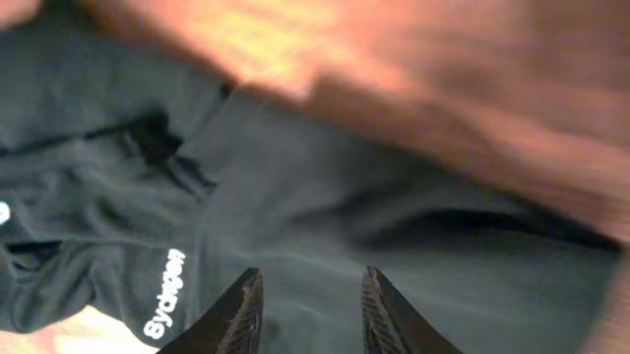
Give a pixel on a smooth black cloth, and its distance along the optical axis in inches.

(394, 216), 6.7 in

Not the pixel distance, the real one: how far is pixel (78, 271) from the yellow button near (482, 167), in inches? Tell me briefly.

There isn't a yellow button in this view.

